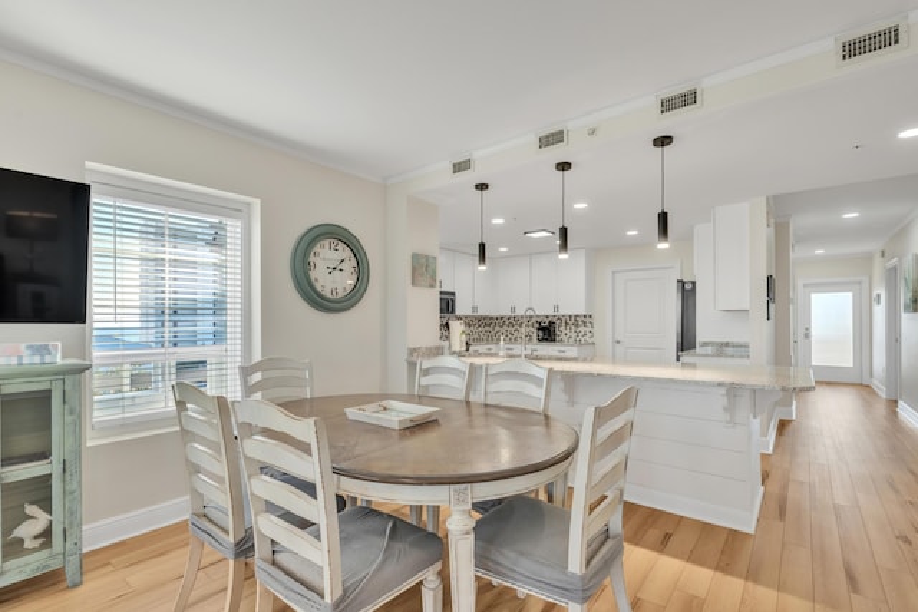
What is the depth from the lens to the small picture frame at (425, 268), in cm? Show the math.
Edges: (424, 253), (424, 287)
Real size across the view ≈ 29.5 cm
Size in pixels = 287 - 253 = 34 px
Focal length ≈ 460 px
Distance from the camera = focal length × real size / size in pixels = 460 × 29.5 / 34 = 399.1 cm
